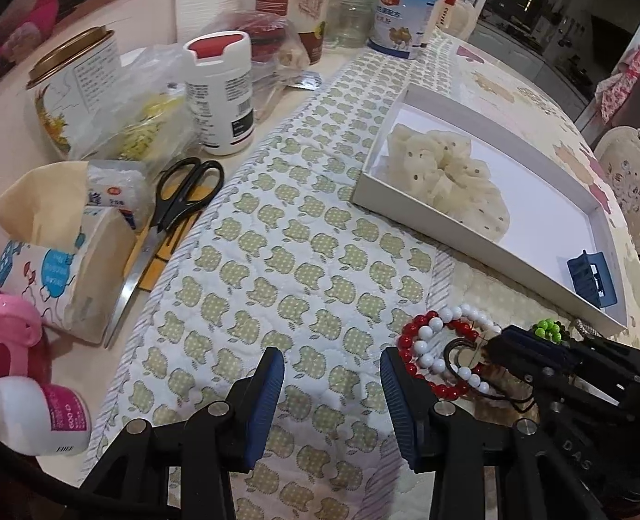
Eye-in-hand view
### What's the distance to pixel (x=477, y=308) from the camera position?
Approximately 19.2 centimetres.

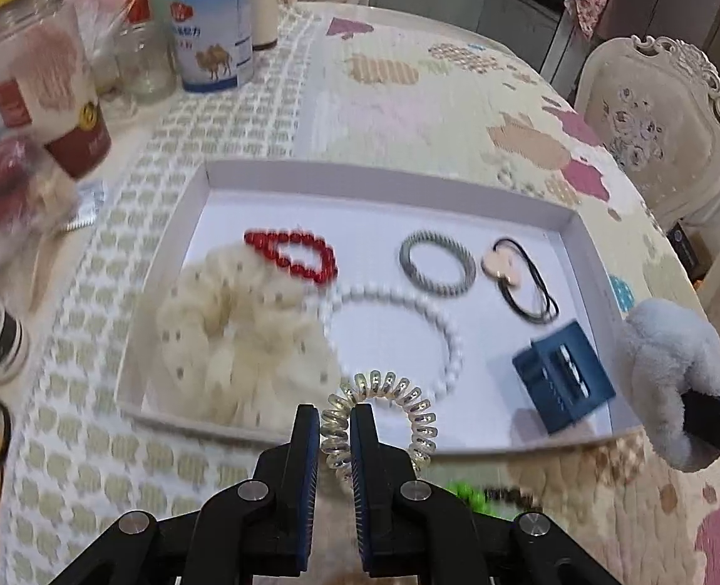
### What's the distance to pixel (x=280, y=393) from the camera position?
Approximately 19.4 centimetres.

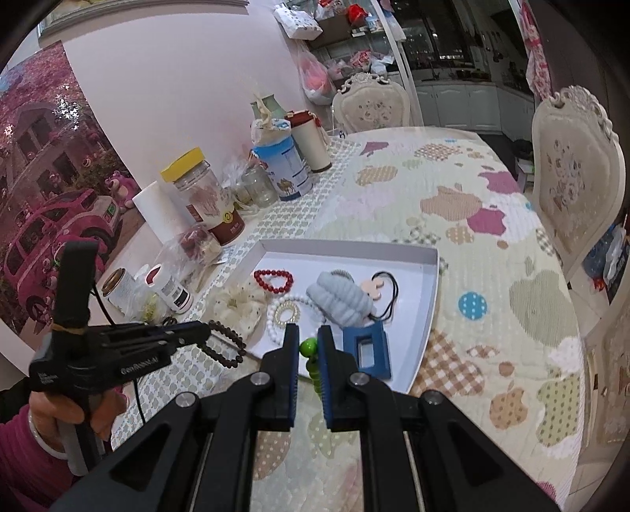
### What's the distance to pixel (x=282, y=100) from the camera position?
Approximately 101.6 centimetres.

